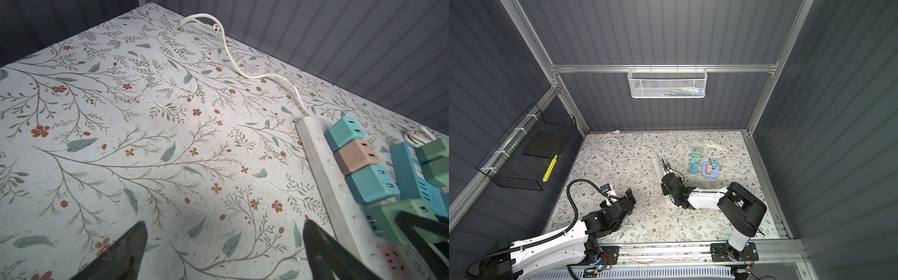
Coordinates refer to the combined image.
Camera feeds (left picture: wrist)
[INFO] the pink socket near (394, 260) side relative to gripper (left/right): right
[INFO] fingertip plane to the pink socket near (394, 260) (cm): 5.0
